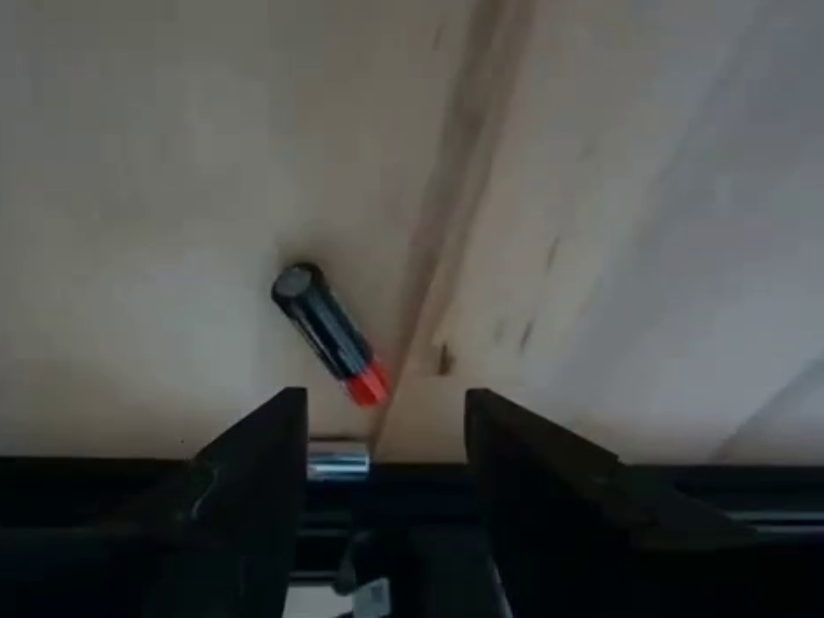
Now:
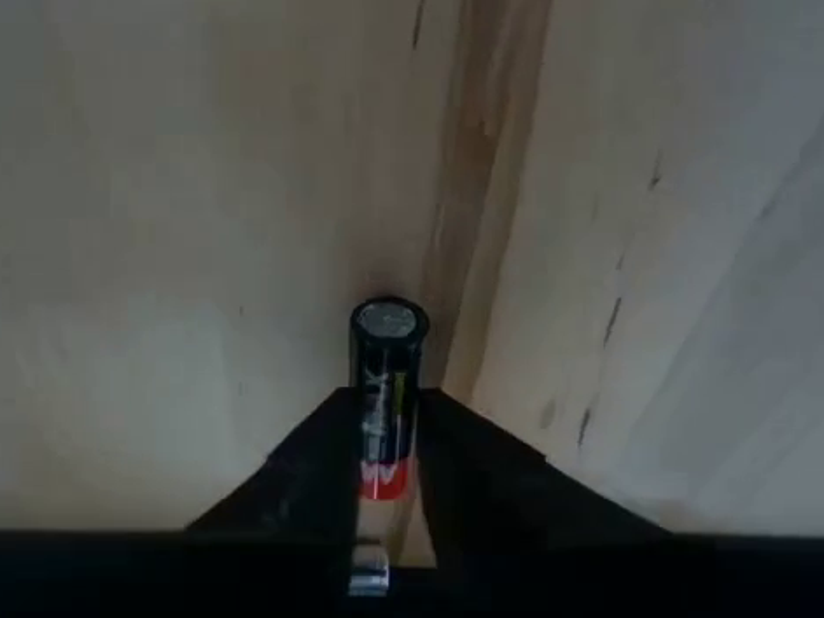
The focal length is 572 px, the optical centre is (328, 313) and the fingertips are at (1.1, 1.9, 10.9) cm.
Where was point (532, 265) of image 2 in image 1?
[500, 208]
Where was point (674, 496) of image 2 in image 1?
[583, 398]
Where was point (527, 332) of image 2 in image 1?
[491, 261]
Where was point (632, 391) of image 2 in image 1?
[561, 311]
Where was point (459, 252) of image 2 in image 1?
[448, 198]
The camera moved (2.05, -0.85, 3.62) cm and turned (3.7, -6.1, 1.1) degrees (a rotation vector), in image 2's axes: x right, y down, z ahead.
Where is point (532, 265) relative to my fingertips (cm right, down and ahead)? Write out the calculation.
Match in image 1: (500, 208)
Lens distortion: small
With the camera's turn undone = (500, 208) rotated by (-3.7, 6.1, -1.1) degrees = (565, 239)
Disparity in x = 565 - 532 = 33 px
Pixels from centre = 565 - 328 = 237 px
Depth = (focal length * move right - pixels from centre * move ahead) / disparity = (572 * 2.05 - 237 * 3.62) / 33 = (1172.6 - 857.94) / 33 = 314.66 / 33 = 9.5 cm
Right of the camera = (x - centre x) * depth / focal length = (532 - 328) * 9.5 / 572 = 3.4 cm
Down from the camera = (y - centre y) * depth / focal length = (265 - 313) * 9.5 / 572 = -0.8 cm
Offset = (right, down, depth) - fingertips = (3.4, -0.8, 9.5) - (1.1, 1.9, 10.9) = (2.3, -2.7, -1.4) cm
If I closed now, would that point be between the fingertips? no
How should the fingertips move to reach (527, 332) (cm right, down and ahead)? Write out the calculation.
Match in image 1: (491, 261)
Lens distortion: small
With the camera's turn undone = (491, 261) rotated by (-3.7, 6.1, -1.1) degrees = (558, 293)
Disparity in y = 293 - 332 = -39 px
Pixels from centre = 293 - 313 = -20 px
Depth = (focal length * move down - pixels from centre * move ahead) / disparity = (572 * (-0.85) - (-20) * 3.62) / (-39) = (-486.2 - (-72.4)) / (-39) = -413.8 / (-39) = 10.6 cm
Right of the camera = (x - centre x) * depth / focal length = (527 - 328) * 10.6 / 572 = 3.7 cm
Down from the camera = (y - centre y) * depth / focal length = (332 - 313) * 10.6 / 572 = 0.4 cm
Offset = (right, down, depth) - fingertips = (3.7, 0.4, 10.6) - (1.1, 1.9, 10.9) = (2.6, -1.5, -0.3) cm
If I closed now, would that point be between the fingertips? maybe
